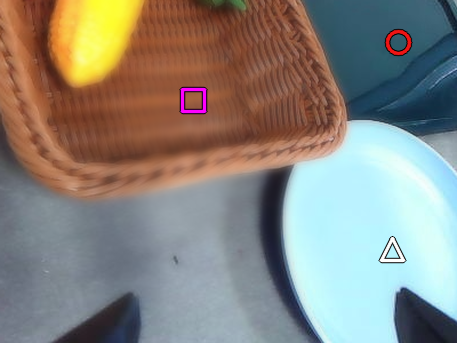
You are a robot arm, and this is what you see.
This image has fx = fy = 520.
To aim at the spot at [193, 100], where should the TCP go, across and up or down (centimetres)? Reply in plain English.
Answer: Just 5.1 cm to the left and 0.0 cm up.
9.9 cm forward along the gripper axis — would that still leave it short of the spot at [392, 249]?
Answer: Yes
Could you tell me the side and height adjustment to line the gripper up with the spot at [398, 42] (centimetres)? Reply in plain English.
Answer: 12.3 cm to the right and 2.0 cm up to line up with the spot at [398, 42].
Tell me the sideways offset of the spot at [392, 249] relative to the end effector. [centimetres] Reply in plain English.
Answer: It comes to 9.3 cm to the right.
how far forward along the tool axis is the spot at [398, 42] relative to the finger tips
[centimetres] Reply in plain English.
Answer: The spot at [398, 42] is 40.9 cm ahead.
